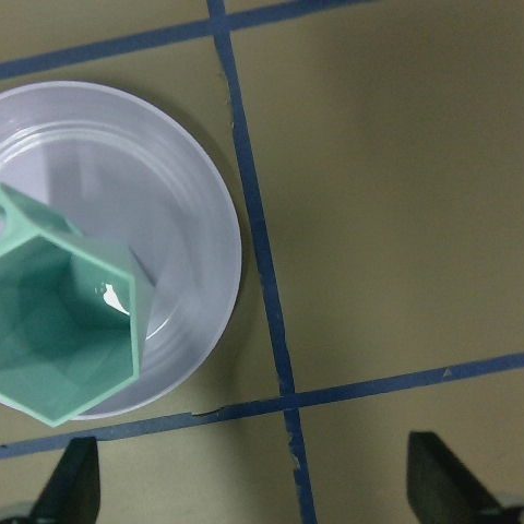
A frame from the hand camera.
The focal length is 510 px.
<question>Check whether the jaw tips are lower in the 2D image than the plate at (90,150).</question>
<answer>Yes.</answer>
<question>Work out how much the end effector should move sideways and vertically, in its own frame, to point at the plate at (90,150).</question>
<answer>0.086 meters to the left / 0.109 meters up.</answer>
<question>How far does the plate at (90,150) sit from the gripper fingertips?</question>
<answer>0.211 meters.</answer>
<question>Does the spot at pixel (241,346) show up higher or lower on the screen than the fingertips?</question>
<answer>Higher.</answer>
